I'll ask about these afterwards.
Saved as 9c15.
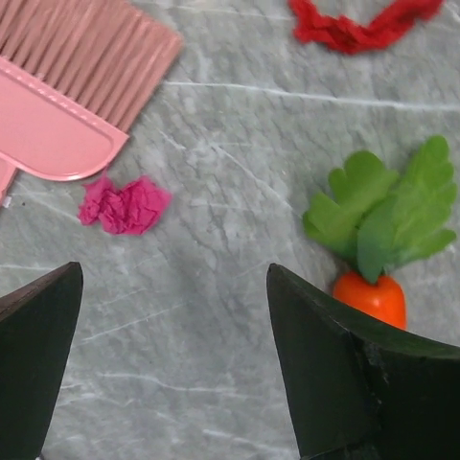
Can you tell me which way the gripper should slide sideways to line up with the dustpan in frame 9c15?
left
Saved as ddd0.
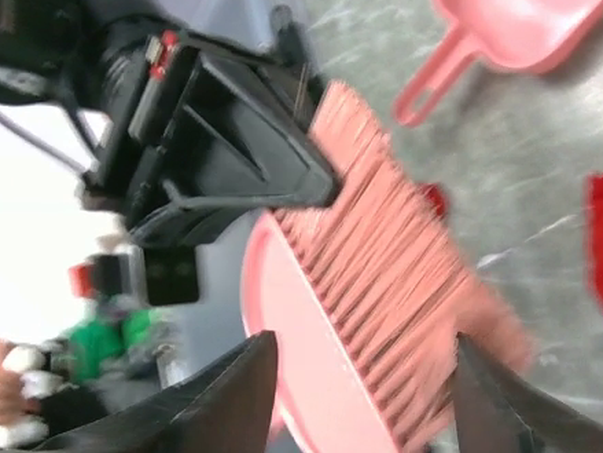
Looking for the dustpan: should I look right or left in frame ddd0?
right
